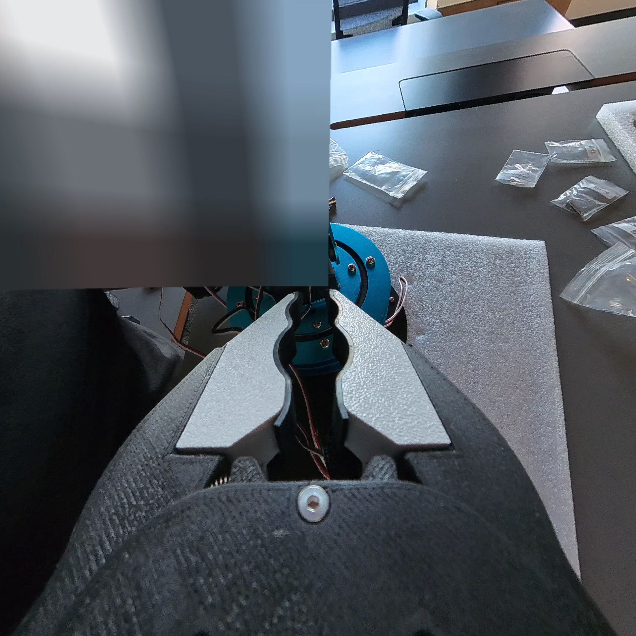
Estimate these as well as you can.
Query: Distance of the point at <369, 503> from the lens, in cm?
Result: 5.0cm
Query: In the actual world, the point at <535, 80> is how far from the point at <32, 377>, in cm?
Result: 67.5cm
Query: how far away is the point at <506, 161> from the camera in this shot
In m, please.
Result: 0.327m
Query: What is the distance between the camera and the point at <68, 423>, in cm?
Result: 19.4cm
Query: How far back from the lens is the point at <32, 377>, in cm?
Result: 18.0cm
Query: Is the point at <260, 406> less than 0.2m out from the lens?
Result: yes
